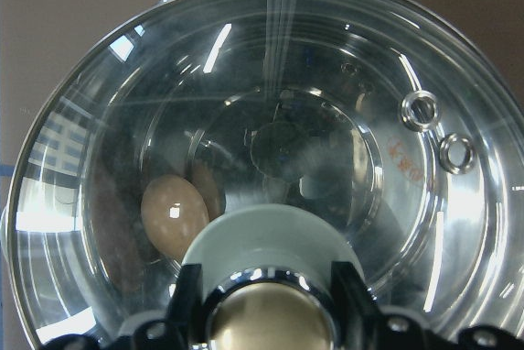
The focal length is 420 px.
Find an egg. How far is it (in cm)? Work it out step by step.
Pixel: (173, 210)
Opposite edges: (151, 241), (191, 185)
Apparent span = √((191 − 151)² + (241 − 185)²) = 69 px
Actual span ≈ 4.4 cm
Distance from the camera = focal length × actual span ÷ apparent span = 420 × 4.4 ÷ 69 = 26.8 cm
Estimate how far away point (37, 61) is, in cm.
34.5
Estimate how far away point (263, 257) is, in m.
0.147
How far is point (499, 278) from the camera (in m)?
0.197
